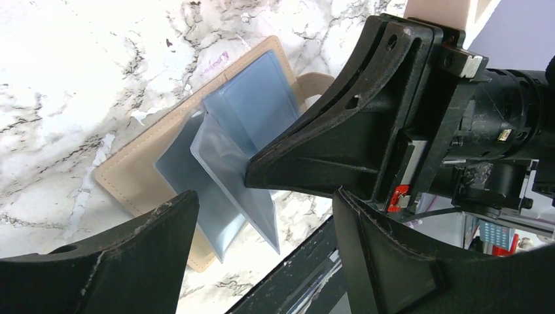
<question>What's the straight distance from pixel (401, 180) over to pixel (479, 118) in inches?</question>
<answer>about 2.0 inches</answer>
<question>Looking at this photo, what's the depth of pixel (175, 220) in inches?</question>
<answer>about 4.4 inches</answer>
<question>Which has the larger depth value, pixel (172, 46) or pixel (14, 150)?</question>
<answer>pixel (172, 46)</answer>
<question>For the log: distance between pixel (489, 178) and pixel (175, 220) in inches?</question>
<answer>about 15.4 inches</answer>
